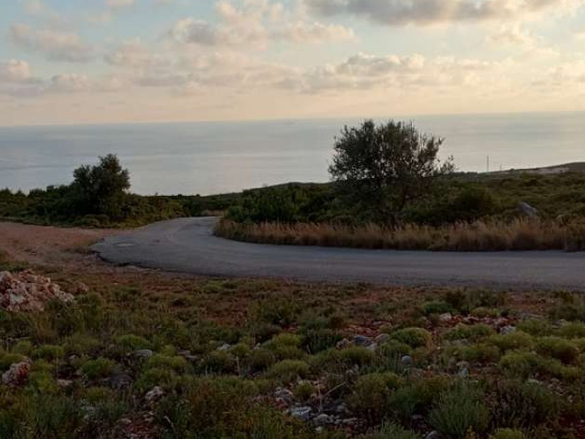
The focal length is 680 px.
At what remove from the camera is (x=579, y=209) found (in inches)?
1106

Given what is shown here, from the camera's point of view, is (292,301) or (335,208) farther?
(335,208)

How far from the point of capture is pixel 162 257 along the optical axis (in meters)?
20.6

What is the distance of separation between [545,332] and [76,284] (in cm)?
1018

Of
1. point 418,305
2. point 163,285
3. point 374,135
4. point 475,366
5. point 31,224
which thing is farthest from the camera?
point 31,224

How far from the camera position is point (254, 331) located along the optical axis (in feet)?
27.8

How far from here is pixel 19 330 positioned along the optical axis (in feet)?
29.6

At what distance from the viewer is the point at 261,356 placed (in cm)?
707

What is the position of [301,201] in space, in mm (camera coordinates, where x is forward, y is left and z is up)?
(37698, -474, 962)

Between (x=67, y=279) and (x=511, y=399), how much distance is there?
499 inches

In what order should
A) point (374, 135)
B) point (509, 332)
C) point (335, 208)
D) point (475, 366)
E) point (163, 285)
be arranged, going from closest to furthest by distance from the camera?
point (475, 366), point (509, 332), point (163, 285), point (374, 135), point (335, 208)

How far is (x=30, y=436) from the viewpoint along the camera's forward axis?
4.53 meters

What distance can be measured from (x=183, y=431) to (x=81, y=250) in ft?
68.4

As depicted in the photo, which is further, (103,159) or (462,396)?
(103,159)

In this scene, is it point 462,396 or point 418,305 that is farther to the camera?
point 418,305

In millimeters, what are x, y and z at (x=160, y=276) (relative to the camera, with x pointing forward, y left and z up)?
(16942, 3301, -1407)

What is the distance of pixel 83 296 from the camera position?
1209 centimetres

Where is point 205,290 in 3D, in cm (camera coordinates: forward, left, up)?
(1340, 172, -140)

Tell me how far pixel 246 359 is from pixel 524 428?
3233mm

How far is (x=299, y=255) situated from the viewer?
62.9 ft

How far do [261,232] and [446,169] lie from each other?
23.1 ft

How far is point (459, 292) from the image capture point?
981 centimetres

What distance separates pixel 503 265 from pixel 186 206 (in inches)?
1766
